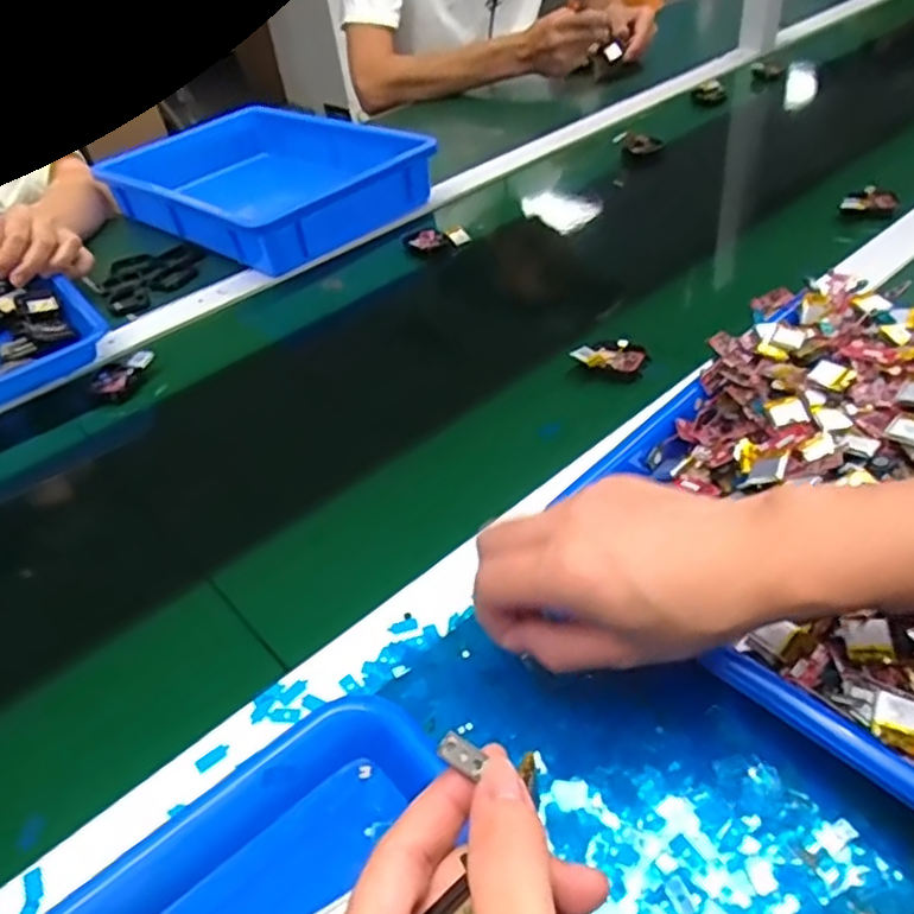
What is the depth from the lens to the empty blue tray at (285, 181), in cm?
85.9
